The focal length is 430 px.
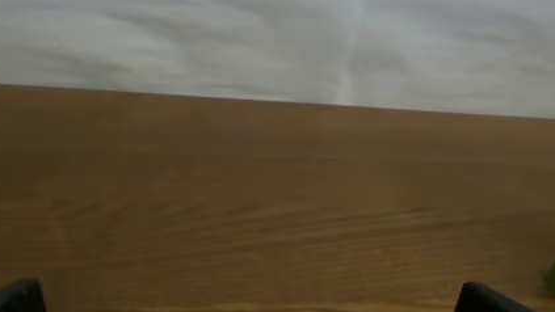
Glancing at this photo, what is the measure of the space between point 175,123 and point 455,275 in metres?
0.355

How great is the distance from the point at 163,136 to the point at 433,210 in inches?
12.31

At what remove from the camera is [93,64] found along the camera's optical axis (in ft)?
1.890

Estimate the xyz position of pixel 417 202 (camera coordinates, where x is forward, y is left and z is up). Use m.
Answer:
(0.468, -0.149, -0.050)

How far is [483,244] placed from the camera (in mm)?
421

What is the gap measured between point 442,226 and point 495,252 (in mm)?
50

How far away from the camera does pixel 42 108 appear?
51.5cm

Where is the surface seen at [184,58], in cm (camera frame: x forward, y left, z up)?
(59.8, 13.4, 14.0)

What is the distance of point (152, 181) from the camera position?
420mm

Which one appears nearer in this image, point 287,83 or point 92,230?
point 92,230

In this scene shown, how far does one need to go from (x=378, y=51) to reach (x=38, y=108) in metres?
0.484

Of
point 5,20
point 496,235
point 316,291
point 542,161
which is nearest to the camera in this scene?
point 316,291

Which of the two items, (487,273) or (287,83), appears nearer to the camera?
(487,273)

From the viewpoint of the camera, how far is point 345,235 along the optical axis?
398mm

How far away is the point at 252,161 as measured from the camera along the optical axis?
48.4 centimetres

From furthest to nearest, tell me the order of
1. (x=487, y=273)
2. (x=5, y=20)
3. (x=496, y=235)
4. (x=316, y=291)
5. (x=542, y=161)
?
1. (x=542, y=161)
2. (x=5, y=20)
3. (x=496, y=235)
4. (x=487, y=273)
5. (x=316, y=291)

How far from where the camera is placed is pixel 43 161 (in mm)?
418

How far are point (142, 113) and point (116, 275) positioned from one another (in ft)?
0.929

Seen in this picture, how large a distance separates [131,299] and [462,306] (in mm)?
258

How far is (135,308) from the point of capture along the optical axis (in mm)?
291

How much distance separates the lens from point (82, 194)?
0.385 m

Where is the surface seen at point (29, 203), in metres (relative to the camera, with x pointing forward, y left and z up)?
(0.362, 0.221, -0.043)

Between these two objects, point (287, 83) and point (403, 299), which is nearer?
point (403, 299)
